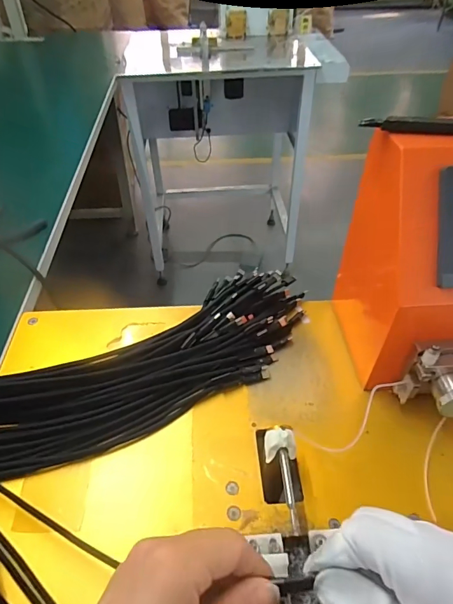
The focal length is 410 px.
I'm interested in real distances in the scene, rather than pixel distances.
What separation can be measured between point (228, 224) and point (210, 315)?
1.460m

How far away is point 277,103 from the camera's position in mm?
1417

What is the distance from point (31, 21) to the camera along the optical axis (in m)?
1.270

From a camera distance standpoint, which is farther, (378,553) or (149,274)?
(149,274)

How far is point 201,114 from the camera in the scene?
48.06 inches

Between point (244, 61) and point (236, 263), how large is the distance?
0.729 m

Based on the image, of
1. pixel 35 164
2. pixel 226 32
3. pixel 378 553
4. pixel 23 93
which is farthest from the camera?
pixel 35 164

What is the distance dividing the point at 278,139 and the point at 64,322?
132.1 cm

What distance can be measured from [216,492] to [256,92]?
4.568 feet

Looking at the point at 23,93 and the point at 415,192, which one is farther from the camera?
the point at 23,93

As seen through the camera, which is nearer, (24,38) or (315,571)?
(315,571)

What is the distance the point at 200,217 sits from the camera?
5.853 ft

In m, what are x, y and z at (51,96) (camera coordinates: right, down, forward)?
(-0.608, -0.715, 1.411)

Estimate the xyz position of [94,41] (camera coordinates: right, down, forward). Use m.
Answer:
(-0.464, -0.918, 1.424)

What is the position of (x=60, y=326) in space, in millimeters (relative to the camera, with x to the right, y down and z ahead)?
(-173, 26, 422)

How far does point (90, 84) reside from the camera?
149.8 cm

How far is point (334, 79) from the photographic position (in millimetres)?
1068

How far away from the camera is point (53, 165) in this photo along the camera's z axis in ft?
4.997

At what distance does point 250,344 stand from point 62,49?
143.4cm

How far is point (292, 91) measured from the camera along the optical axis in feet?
4.536

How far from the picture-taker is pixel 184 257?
161.1 centimetres

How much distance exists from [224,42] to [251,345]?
3.872ft

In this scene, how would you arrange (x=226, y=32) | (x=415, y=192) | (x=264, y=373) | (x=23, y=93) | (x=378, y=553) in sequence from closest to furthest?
(x=378, y=553) < (x=415, y=192) < (x=264, y=373) < (x=226, y=32) < (x=23, y=93)
